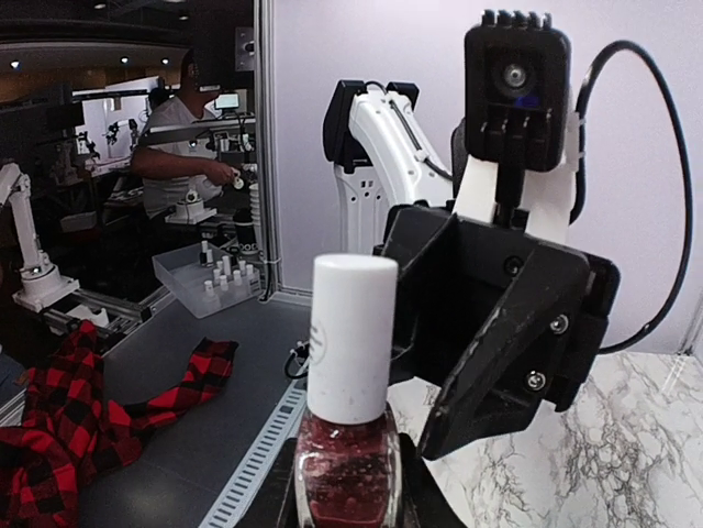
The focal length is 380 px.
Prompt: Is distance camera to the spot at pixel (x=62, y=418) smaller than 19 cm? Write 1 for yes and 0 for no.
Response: 0

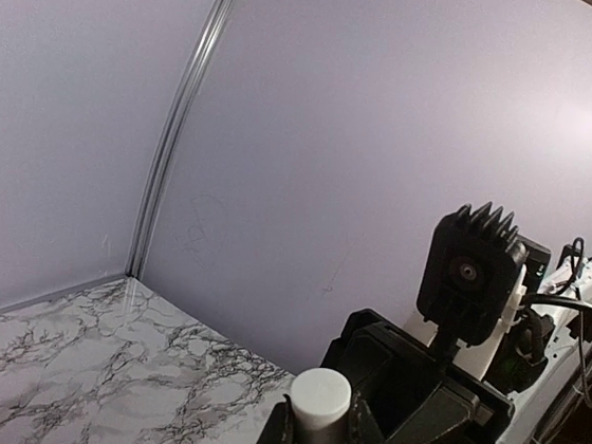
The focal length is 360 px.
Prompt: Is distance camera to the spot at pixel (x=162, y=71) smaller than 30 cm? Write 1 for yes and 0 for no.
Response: 0

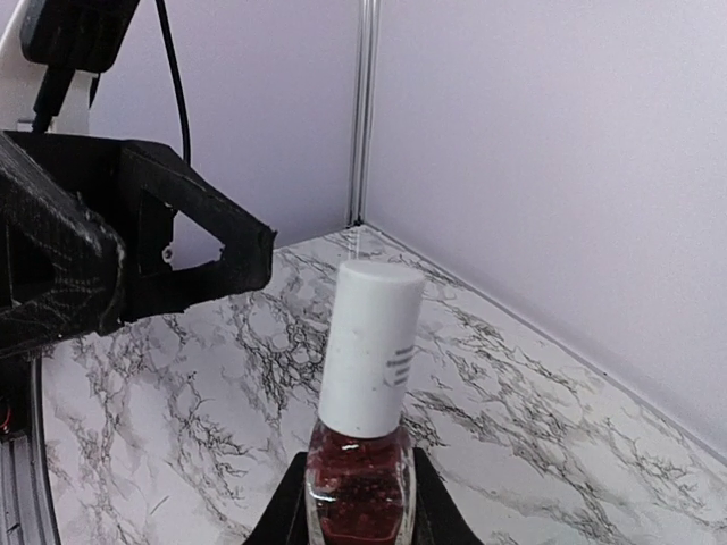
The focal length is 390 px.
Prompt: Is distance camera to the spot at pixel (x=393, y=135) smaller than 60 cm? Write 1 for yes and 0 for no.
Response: 0

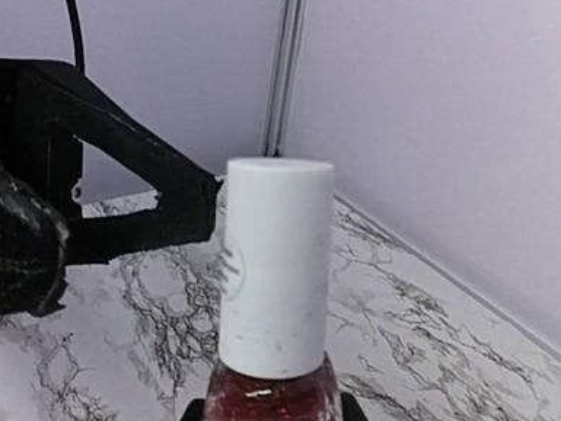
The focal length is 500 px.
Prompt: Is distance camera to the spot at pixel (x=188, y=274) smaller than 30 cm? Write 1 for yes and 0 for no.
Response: 0

